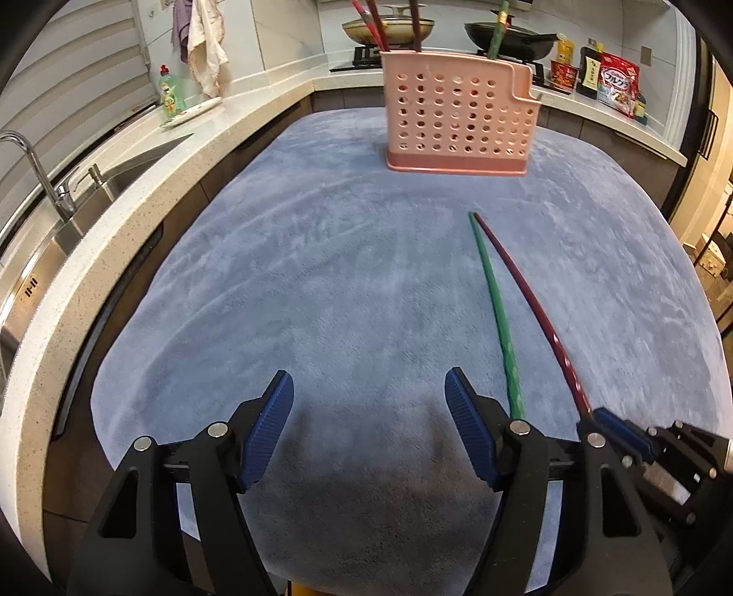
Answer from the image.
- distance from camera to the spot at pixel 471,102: 0.233 meters
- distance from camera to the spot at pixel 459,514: 0.113 meters
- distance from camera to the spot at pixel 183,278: 0.229 meters
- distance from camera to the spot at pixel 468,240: 0.230 meters
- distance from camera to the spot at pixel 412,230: 0.241 meters
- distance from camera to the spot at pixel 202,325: 0.195 meters
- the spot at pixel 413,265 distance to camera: 0.217 meters
